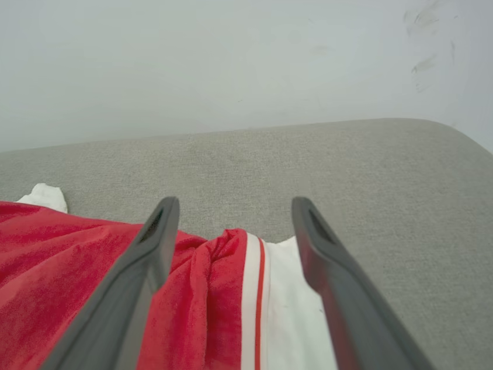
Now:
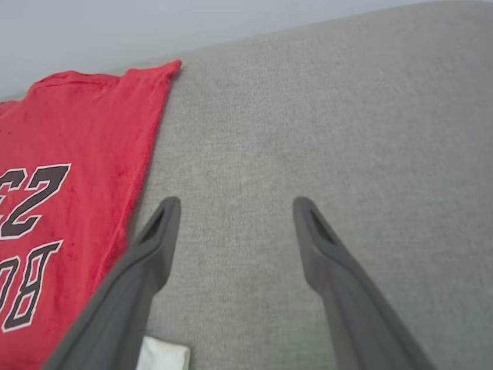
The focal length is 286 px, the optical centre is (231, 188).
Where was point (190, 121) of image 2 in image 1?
[209, 185]
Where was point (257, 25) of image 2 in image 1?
[254, 121]
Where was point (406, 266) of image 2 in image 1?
[402, 309]
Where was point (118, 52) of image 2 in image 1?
[131, 127]
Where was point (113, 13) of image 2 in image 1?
[135, 97]
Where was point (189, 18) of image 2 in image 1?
[199, 109]
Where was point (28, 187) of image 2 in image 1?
hidden
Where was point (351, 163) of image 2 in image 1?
[348, 226]
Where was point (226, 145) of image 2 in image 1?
[242, 205]
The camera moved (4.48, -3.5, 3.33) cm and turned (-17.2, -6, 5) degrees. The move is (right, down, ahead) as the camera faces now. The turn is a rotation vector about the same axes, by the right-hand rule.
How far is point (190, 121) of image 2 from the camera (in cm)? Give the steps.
In image 1: (209, 185)
Lens distortion: small
Without the rotation = (209, 185) rotated by (17.2, 6, -5) degrees = (235, 97)
Parallax in x = 235 - 190 = 45 px
Pixels from centre = 235 - 231 = 4 px
Depth = (focal length × move right - pixels from centre × move ahead) / parallax = (286 × 4.48 - 4 × 3.33) / 45 = (1281.28 - 13.32) / 45 = 1267.96 / 45 = 28.2 cm
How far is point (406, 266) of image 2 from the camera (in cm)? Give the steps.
In image 1: (402, 309)
Lens distortion: small
Without the rotation = (402, 309) rotated by (17.2, 6, -5) degrees = (438, 205)
Parallax in y = 205 - 266 = -61 px
Pixels from centre = 205 - 188 = 17 px
Depth = (focal length × move down - pixels from centre × move ahead) / parallax = (286 × (-3.5) - 17 × 3.33) / (-61) = (-1001 - 56.61) / (-61) = -1057.61 / (-61) = 17.3 cm
